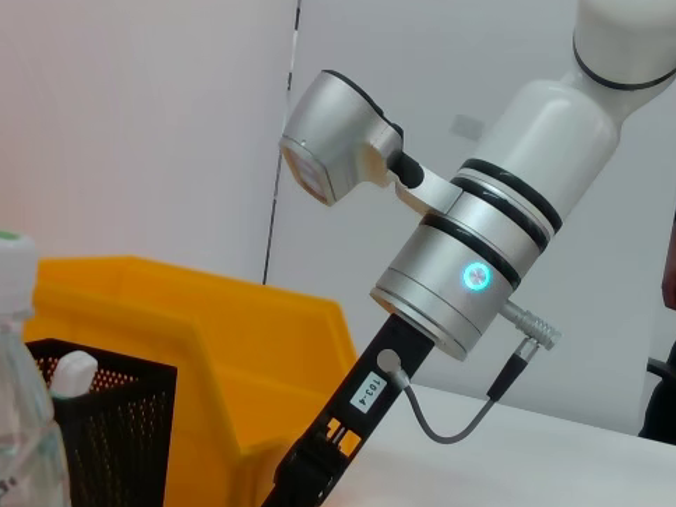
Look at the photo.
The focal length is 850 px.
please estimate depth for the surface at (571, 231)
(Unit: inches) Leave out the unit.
32.1
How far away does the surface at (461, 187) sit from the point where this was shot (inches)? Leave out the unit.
15.4
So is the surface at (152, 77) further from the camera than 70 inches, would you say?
No
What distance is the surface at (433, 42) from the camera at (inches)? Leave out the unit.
33.8
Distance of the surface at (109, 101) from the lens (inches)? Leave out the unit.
26.3
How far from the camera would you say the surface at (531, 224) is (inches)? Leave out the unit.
15.0
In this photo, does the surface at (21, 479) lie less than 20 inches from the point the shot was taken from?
Yes
